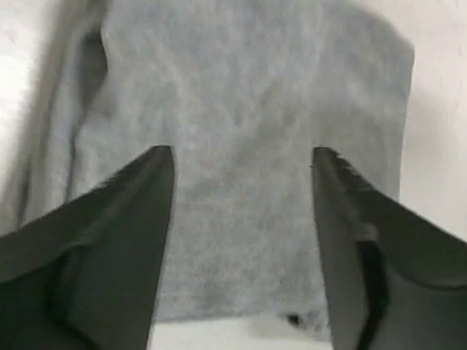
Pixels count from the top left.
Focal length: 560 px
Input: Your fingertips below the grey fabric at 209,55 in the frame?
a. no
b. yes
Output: b
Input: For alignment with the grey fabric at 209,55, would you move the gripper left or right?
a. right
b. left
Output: b
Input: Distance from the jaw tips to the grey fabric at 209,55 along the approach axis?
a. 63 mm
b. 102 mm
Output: b
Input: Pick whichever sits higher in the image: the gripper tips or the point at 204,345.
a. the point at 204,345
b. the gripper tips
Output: b
